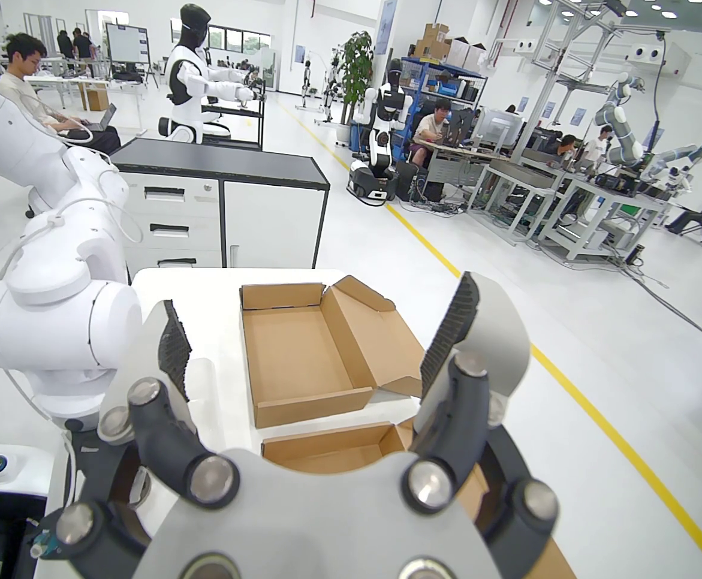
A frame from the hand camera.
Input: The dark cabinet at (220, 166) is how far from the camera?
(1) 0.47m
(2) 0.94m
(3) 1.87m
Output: 2
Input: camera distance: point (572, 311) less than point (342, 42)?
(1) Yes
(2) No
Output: 1
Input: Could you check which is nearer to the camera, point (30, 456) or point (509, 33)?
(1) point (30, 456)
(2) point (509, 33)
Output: 1
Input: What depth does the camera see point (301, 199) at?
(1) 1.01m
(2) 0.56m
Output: 1
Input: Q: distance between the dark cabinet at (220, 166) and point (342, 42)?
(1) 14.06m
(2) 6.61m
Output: 2
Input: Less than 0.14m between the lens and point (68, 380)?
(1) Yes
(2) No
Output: 2
